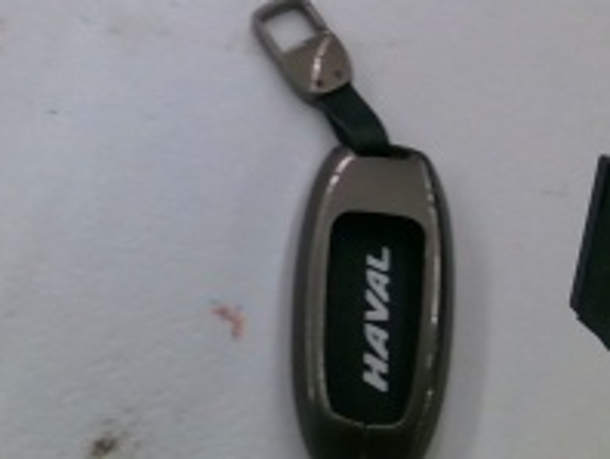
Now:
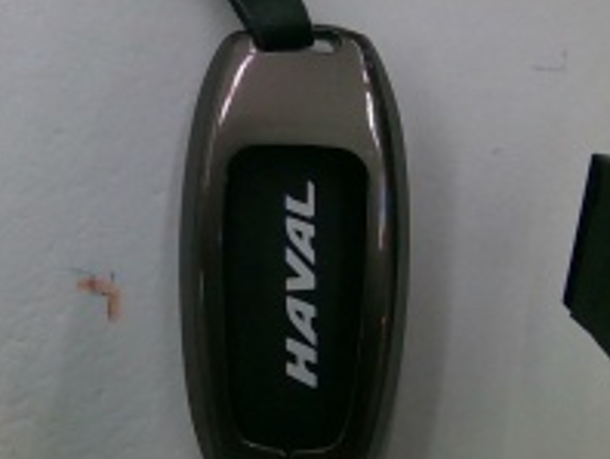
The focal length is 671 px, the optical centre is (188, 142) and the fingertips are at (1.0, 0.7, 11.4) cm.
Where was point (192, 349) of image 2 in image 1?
[296, 358]
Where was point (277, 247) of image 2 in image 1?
[360, 289]
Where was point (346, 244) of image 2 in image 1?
[410, 290]
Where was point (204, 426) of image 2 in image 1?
[304, 410]
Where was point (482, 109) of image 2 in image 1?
[508, 216]
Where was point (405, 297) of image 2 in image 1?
[451, 330]
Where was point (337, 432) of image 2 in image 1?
[402, 414]
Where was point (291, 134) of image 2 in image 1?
[374, 206]
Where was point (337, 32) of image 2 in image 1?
[407, 150]
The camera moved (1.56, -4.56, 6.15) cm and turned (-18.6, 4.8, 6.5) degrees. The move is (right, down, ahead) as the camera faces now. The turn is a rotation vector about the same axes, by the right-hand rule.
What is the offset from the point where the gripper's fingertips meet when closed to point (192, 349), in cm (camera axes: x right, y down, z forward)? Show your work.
In image 1: (296, 358)
Lens distortion: small
Without the rotation = (296, 358) rotated by (18.6, -4.8, -6.5) degrees = (245, 123)
Parallax in y = 123 − 349 = -226 px
Pixels from centre = 123 − 142 = -19 px
Depth = (focal length × move down − pixels from centre × move ahead) / parallax = (671 × (-4.56) − (-19) × 6.15) / (-226) = (-3059.76 − (-116.85)) / (-226) = -2942.91 / (-226) = 13.0 cm
Right of the camera = (x − centre x) × depth / focal length = (192 − 188) × 13.0 / 671 = 0.1 cm
Down from the camera = (y − centre y) × depth / focal length = (349 − 142) × 13.0 / 671 = 4.0 cm
From the fingertips = (right, down, depth) − fingertips = (0.1, 4.0, 13.0) − (1.0, 0.7, 11.4) = (-0.9, 3.3, 1.6) cm
Would closing now pinch that exact spot? no
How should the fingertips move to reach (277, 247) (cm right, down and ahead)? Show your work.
In image 1: (360, 289)
Lens distortion: small
Without the rotation = (360, 289) rotated by (18.6, -4.8, -6.5) degrees = (302, 52)
Parallax in y = 52 − 247 = -195 px
Pixels from centre = 52 − 142 = -90 px
Depth = (focal length × move down − pixels from centre × move ahead) / parallax = (671 × (-4.56) − (-90) × 6.15) / (-195) = (-3059.76 − (-553.5)) / (-195) = -2506.26 / (-195) = 12.9 cm
Right of the camera = (x − centre x) × depth / focal length = (277 − 188) × 12.9 / 671 = 1.7 cm
Down from the camera = (y − centre y) × depth / focal length = (247 − 142) × 12.9 / 671 = 2.0 cm
From the fingertips = (right, down, depth) − fingertips = (1.7, 2.0, 12.9) − (1.0, 0.7, 11.4) = (0.7, 1.3, 1.5) cm
Would closing now pinch that exact spot? maybe
